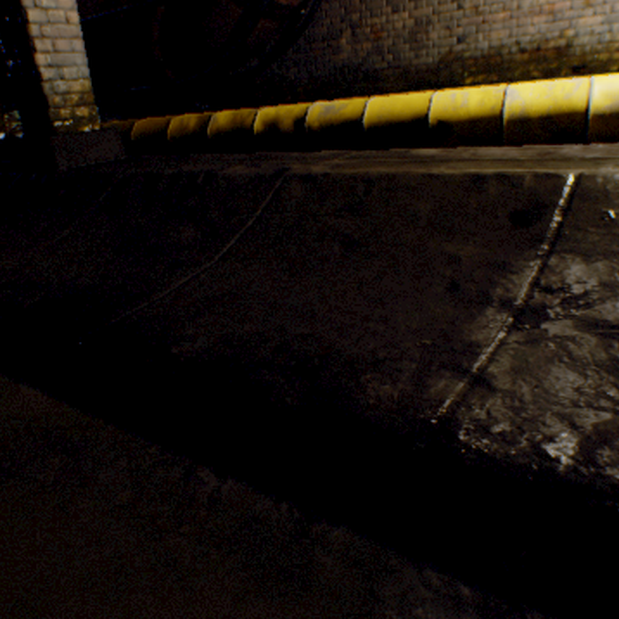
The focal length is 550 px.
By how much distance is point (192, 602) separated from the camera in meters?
0.98

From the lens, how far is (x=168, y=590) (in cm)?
101

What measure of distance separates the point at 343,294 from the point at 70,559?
3.76ft

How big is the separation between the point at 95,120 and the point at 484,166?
322 cm

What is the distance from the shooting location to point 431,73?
7.29 meters

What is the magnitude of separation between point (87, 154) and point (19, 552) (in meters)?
3.62

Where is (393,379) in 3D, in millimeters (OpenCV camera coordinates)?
(209, 181, 1419)

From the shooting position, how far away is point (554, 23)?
20.9 feet

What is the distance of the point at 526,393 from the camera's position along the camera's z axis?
1.31m

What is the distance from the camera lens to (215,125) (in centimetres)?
479

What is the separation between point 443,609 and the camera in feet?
3.10

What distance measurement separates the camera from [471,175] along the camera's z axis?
2.17 meters

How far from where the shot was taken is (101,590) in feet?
3.34

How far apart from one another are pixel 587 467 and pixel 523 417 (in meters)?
0.18

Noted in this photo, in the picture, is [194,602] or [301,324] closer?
[194,602]

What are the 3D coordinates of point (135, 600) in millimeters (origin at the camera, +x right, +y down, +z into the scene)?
(-323, 539, 992)

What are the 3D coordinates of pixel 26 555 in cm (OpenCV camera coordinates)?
(-59, 52, 111)

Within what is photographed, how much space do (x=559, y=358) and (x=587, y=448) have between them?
34 cm

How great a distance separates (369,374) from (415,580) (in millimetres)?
553
